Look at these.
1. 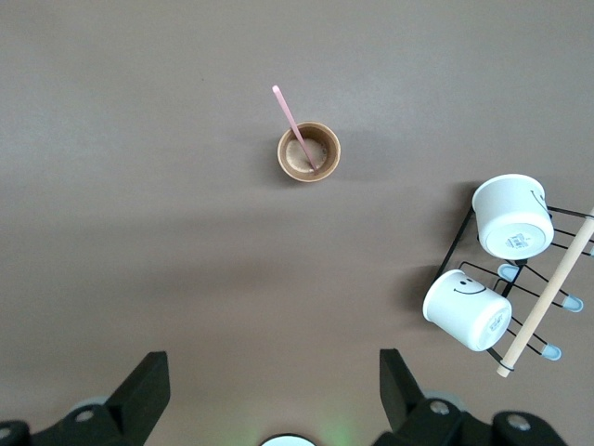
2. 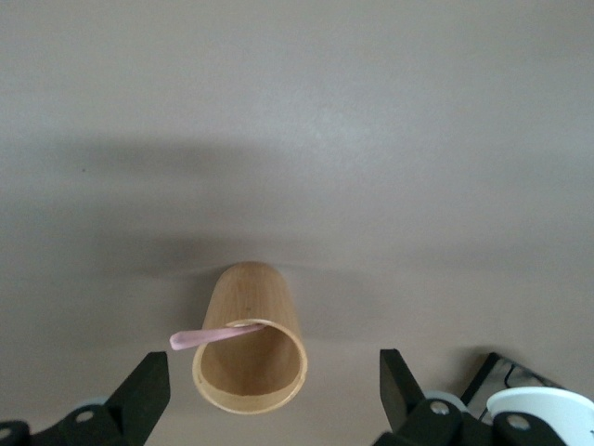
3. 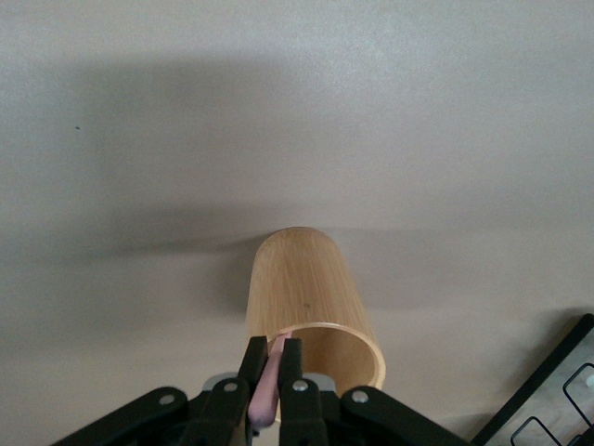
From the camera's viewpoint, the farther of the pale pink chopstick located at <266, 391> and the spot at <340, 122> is the spot at <340, 122>.
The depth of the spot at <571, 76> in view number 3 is 26 cm.
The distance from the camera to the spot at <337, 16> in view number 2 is 32 cm.
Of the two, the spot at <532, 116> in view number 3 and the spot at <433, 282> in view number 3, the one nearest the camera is the spot at <532, 116> in view number 3.
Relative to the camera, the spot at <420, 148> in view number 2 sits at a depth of 36 cm.
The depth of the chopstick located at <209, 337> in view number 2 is 21 cm.
